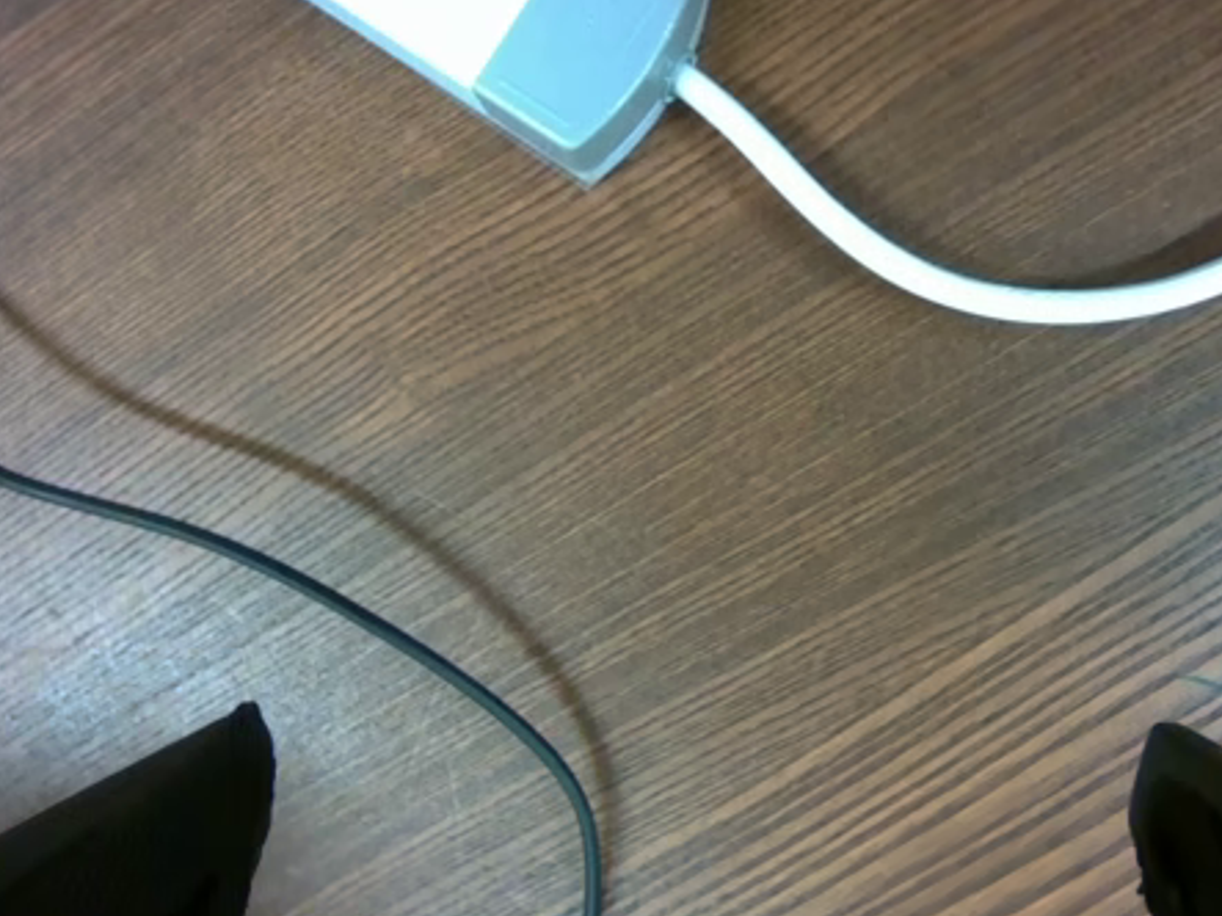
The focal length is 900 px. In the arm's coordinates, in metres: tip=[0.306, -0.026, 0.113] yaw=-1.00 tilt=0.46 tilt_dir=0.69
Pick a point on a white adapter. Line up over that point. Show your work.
White adapter: pixel (550, 26)
Where the gripper would land: (734, 593)
Offset right in the image ~ -0.040 m
Offset up in the image ~ 0.128 m
Image right, in the arm's axes = (cos(yaw), sin(yaw)) = (cos(-1.00), sin(-1.00)) = (0.540, -0.841)
Image up, in the arm's axes = (-sin(yaw), cos(yaw)) = (0.841, 0.540)
Move = offset right * image right + offset up * image up = -0.040 * (0.540, -0.841) + 0.128 * (0.841, 0.540) = (0.086, 0.103) m
Goal = tip + move = (0.306, -0.026) + (0.086, 0.103) = (0.392, 0.077) m
Length of the move = sqrt(0.086**2 + 0.103**2) = 0.134 m
Lined up before the move (within 0.02 m)? 0.134 >= 0.02, so no
